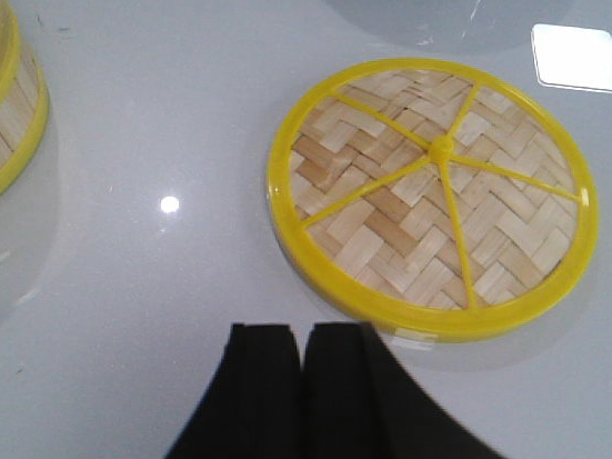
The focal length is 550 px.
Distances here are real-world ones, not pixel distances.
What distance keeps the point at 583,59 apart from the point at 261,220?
1.015 feet

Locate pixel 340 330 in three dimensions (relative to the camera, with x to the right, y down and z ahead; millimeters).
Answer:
(7, 21, 114)

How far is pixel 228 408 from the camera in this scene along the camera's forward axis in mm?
88

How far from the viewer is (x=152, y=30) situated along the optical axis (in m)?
0.451

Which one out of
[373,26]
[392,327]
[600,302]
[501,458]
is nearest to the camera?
[501,458]

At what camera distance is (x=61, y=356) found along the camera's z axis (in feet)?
1.040

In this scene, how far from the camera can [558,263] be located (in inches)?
13.44

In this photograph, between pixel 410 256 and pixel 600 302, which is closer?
pixel 410 256

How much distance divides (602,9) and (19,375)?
21.35 inches

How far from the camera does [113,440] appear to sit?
0.975 ft

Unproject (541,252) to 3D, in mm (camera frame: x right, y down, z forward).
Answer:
(145, 14, 341)

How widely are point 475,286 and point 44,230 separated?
27.4 cm

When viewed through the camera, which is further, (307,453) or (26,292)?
(26,292)

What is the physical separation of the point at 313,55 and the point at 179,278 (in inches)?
8.66

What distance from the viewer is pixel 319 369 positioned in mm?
103

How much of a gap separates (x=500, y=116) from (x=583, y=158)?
0.064 m

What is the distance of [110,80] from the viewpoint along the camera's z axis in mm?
421

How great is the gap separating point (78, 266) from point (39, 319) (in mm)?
38

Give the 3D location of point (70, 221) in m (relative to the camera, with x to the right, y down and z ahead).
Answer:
(-0.155, -0.005, 0.359)

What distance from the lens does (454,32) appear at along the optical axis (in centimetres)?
47.0

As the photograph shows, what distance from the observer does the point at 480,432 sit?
0.312 meters

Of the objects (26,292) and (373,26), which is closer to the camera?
(26,292)

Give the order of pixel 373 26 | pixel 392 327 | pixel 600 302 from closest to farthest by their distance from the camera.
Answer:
pixel 392 327 < pixel 600 302 < pixel 373 26
